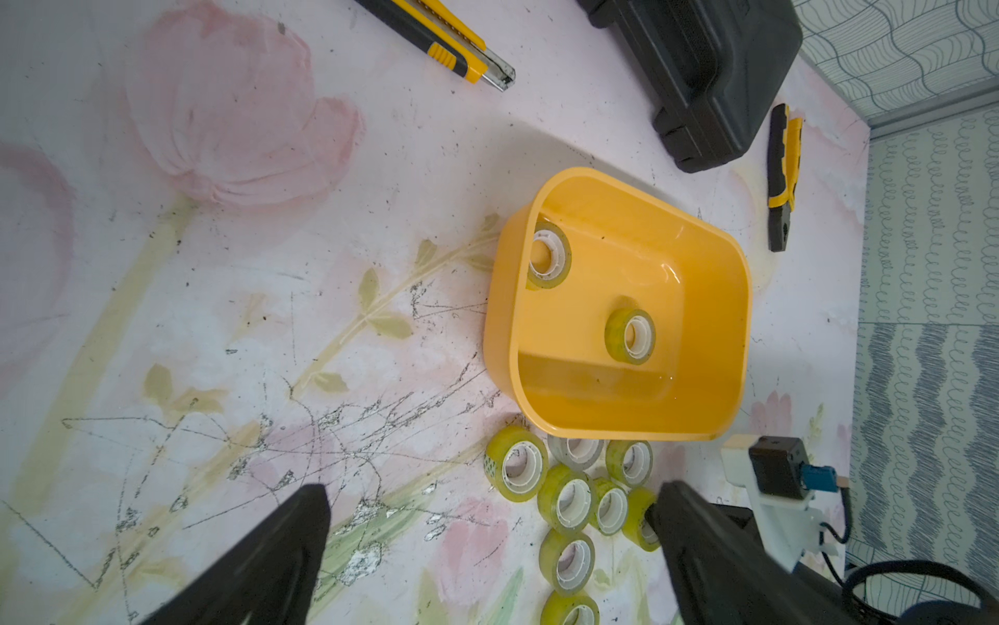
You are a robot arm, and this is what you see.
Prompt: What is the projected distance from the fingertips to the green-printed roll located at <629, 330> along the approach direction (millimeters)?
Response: 219mm ahead.

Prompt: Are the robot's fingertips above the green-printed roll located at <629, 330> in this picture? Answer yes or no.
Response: No.

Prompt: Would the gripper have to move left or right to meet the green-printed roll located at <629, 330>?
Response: From what I can see, right.

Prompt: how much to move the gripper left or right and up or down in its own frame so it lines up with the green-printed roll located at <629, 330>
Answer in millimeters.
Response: Go 127mm to the right and 79mm down.

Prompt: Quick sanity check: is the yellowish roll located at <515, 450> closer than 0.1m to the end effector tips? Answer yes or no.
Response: No

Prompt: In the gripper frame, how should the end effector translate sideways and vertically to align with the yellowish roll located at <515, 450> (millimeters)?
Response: Shift 17mm to the right and 130mm down.

